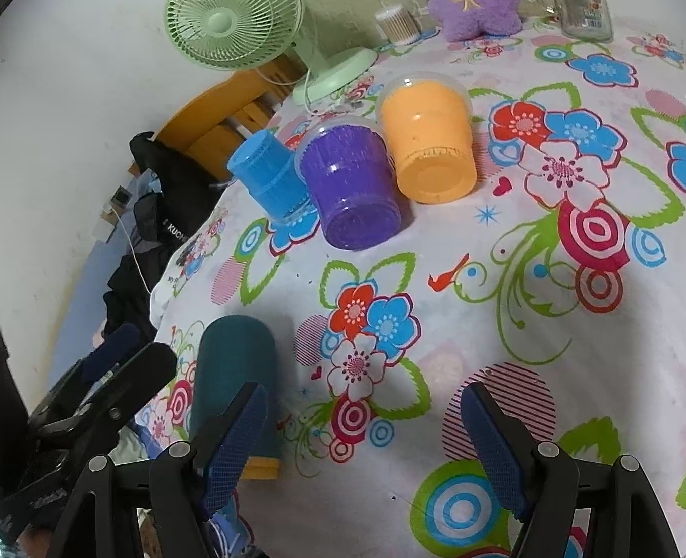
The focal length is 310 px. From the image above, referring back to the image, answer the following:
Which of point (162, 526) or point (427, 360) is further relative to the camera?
point (427, 360)

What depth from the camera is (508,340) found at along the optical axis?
14.4cm

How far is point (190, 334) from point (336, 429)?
0.231m

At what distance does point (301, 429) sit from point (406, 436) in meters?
0.075

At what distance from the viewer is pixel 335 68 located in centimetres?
44.9

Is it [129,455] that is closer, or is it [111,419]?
[111,419]

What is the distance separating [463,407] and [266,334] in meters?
0.150

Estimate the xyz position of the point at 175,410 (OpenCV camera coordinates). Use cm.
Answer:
(-18.6, 13.8, 28.0)

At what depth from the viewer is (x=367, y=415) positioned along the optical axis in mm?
168

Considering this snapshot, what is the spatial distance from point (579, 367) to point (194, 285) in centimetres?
40.5

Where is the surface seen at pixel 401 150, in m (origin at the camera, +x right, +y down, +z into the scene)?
(0.037, -0.084, 0.186)

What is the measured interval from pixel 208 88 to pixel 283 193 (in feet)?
2.169

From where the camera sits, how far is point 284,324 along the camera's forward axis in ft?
0.796

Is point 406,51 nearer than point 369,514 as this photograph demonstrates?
No

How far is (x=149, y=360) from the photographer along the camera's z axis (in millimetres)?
110

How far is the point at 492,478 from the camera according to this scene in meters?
0.072

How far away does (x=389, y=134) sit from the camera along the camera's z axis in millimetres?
204

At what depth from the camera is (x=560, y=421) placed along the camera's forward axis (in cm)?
10.9

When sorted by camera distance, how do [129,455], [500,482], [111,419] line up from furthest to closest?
1. [129,455]
2. [111,419]
3. [500,482]

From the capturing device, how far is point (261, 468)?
15.9 centimetres

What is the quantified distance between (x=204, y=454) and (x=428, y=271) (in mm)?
163

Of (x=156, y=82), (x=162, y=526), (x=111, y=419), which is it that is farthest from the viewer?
(x=156, y=82)

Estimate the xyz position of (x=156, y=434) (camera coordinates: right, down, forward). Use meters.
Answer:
(-0.225, 0.176, 0.284)
